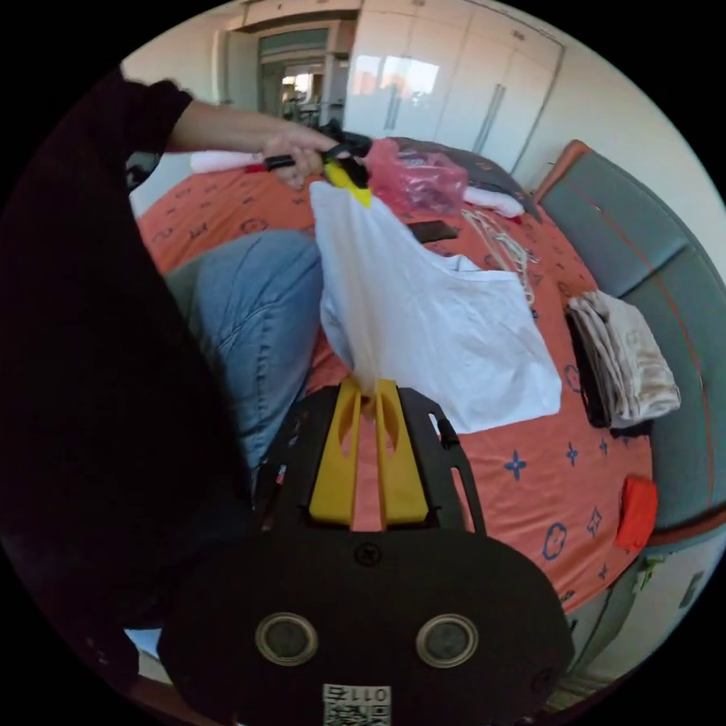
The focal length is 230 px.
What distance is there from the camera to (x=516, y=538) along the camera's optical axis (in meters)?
0.262

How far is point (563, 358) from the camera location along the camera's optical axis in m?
0.464

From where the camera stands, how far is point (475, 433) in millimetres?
350

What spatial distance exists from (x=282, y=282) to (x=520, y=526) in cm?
55.5

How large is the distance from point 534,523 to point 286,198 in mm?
1057

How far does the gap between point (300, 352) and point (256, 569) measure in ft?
0.975

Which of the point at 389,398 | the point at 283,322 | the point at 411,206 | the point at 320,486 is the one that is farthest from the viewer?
the point at 411,206

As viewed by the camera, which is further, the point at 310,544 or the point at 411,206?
the point at 411,206

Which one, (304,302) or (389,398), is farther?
(304,302)

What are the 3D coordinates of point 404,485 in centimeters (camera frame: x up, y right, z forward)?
(-3.9, 1.3, 6.4)

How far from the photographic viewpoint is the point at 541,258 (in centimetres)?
67.9

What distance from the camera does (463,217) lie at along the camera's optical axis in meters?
0.701

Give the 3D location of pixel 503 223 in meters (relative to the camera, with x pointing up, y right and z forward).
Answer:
(0.614, 0.610, 0.764)

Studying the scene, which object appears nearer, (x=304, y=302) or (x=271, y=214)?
(x=304, y=302)

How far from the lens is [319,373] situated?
14.75 inches

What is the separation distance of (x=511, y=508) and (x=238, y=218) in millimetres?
959

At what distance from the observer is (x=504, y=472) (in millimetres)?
321

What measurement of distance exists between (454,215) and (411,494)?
0.905 metres

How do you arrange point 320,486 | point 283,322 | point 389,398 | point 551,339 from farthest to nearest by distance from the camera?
point 551,339 > point 283,322 > point 389,398 > point 320,486

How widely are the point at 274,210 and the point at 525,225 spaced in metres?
1.121

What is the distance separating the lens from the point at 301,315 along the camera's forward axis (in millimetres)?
303

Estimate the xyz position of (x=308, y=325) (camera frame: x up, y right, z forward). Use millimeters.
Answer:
(55, -79, 317)

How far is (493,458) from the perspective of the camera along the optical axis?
33.2 cm
